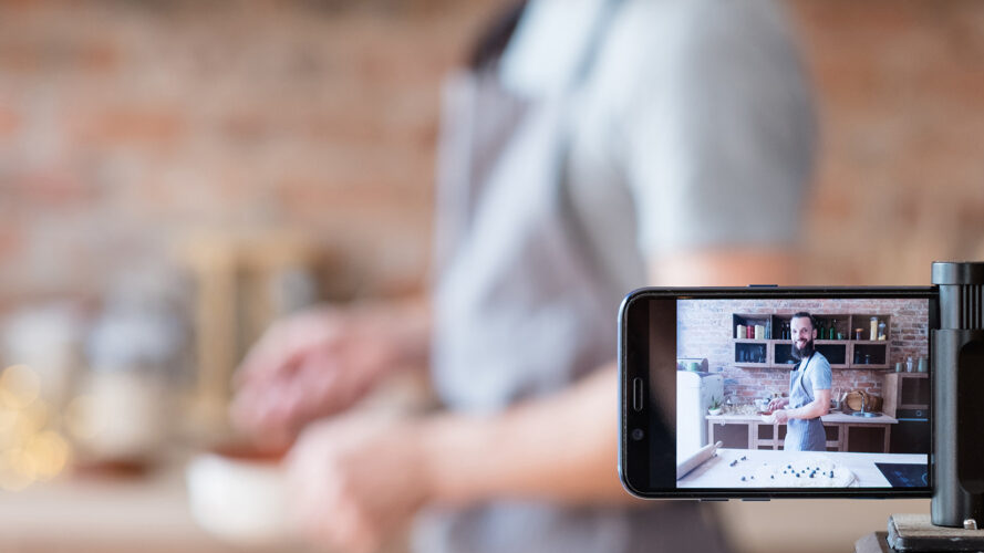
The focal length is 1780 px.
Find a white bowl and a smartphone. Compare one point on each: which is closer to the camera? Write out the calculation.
White bowl: pixel (239, 499), depth: about 150.7 cm
Smartphone: pixel (827, 372), depth: about 64.3 cm
Compare the depths: 64.3 < 150.7
Closer to the camera: smartphone
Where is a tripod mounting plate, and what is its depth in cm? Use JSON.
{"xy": [971, 539], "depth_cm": 62.5}
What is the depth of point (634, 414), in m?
0.650
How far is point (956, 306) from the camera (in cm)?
61.8
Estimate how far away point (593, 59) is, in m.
1.161
